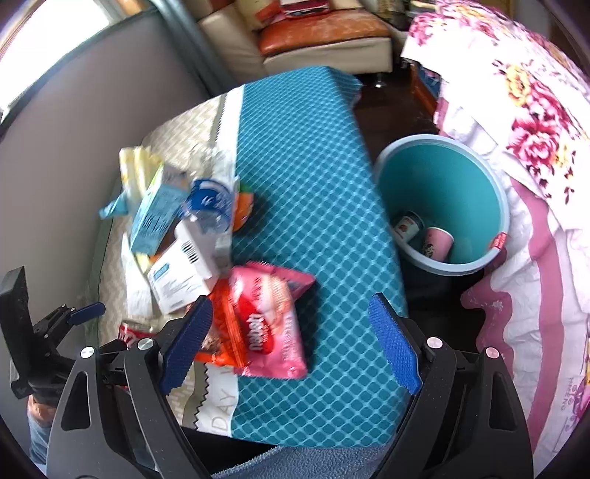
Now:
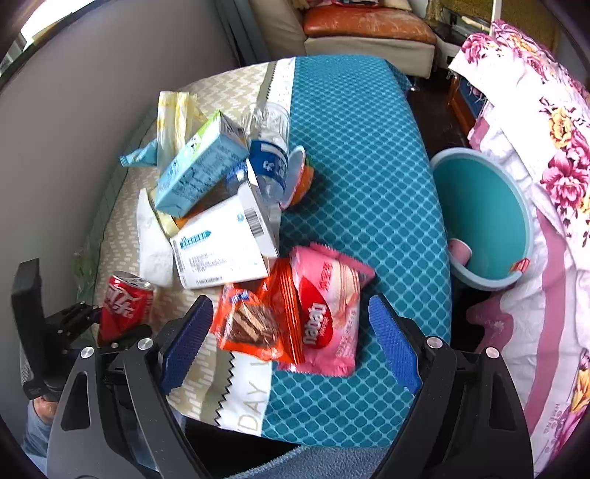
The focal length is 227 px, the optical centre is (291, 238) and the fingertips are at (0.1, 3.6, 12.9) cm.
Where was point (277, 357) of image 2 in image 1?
[224, 363]
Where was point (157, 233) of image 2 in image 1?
[136, 270]
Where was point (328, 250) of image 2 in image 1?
[264, 266]
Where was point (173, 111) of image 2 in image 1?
[133, 165]
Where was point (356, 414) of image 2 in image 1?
[314, 414]
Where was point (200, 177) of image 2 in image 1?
[156, 220]
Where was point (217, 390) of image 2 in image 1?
[196, 398]
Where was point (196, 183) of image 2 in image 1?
[155, 225]
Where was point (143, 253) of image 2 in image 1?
[128, 290]
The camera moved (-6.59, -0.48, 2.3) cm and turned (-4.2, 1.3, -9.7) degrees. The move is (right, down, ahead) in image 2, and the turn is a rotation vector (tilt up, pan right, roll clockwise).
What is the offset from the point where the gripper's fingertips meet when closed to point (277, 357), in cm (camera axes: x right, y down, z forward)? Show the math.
In image 1: (224, 363)
Lens distortion: too large to triangulate
Estimated depth ≈ 14.9 cm
Right of the camera ≈ -1.0 cm
Down from the camera ≈ 8.7 cm
From the fingertips = (right, down, depth) − fingertips = (-1.0, 8.7, 14.9) − (0.1, 3.6, 12.9) = (-1.1, 5.1, 2.0) cm
Between the fingers? no
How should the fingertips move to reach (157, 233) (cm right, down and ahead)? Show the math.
In image 1: (136, 270)
Lens distortion: too large to triangulate
Estimated depth ≈ 23.9 cm
Right of the camera ≈ -16.1 cm
Down from the camera ≈ -0.6 cm
From the fingertips = (right, down, depth) − fingertips = (-16.1, -0.6, 23.9) − (0.1, 3.6, 12.9) = (-16.2, -4.2, 11.0) cm
Between the fingers? no
